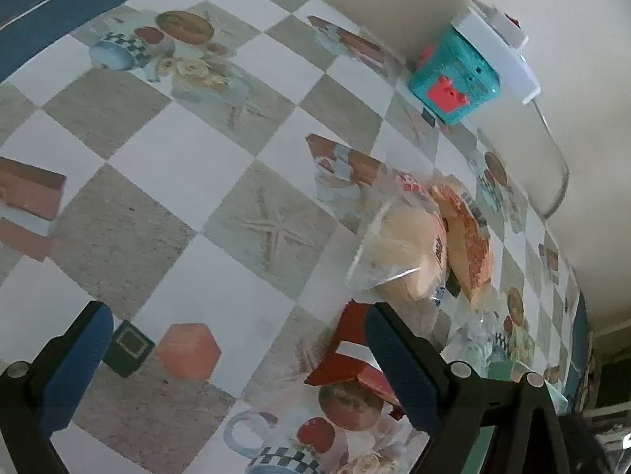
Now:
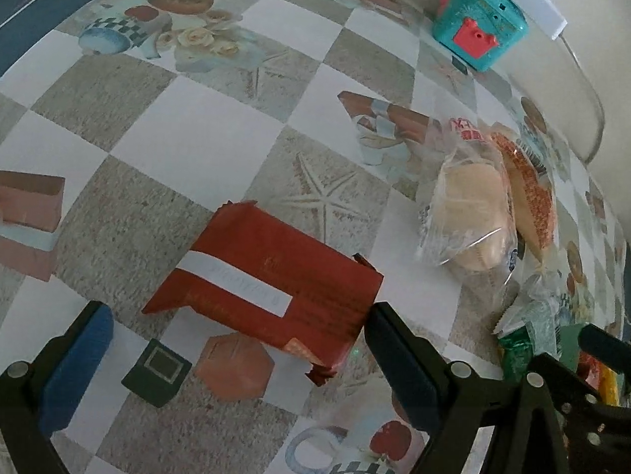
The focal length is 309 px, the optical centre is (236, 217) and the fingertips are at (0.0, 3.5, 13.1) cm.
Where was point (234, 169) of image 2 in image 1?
[207, 191]
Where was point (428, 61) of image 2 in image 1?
[397, 111]
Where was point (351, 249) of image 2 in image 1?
[296, 268]
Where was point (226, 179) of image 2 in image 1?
[199, 198]
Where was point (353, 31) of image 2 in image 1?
[333, 78]
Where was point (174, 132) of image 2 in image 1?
[162, 153]
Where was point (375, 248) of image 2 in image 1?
[315, 270]
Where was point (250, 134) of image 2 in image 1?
[225, 162]
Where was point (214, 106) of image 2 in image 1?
[198, 133]
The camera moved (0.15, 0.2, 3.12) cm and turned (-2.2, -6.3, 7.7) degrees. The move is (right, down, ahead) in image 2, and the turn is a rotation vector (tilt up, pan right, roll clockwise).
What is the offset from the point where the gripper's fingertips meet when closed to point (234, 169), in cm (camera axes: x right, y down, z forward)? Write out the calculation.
Match in image 1: (207, 191)
Lens distortion: small
With the camera's turn undone = (207, 191) rotated by (2.2, 6.3, -7.7) degrees = (237, 181)
Parallax in y = 181 - 169 = 12 px
Pixels from centre = 181 - 217 = -36 px
Depth = (focal length * move down - pixels from centre * move ahead) / parallax = (309 * 0.2 - (-36) * 3.12) / 12 = (61.8 - (-112.32)) / 12 = 174.12 / 12 = 14.5 cm
Right of the camera = (x - centre x) * depth / focal length = (234 - 236) * 14.5 / 309 = -0.1 cm
Down from the camera = (y - centre y) * depth / focal length = (169 - 217) * 14.5 / 309 = -2.3 cm
From the fingertips = (right, down, depth) - fingertips = (-0.1, -2.3, 14.5) - (0.0, 3.5, 13.1) = (-0.1, -5.8, 1.4) cm
Between the fingers? no
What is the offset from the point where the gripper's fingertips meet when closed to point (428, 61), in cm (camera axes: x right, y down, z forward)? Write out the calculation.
Match in image 1: (397, 111)
Lens distortion: too large to triangulate
Estimated depth ≈ 20.3 cm
Right of the camera ≈ 16.5 cm
Down from the camera ≈ -13.4 cm
From the fingertips = (right, down, depth) - fingertips = (16.5, -13.4, 20.3) - (0.0, 3.5, 13.1) = (16.5, -16.9, 7.2) cm
Between the fingers? no
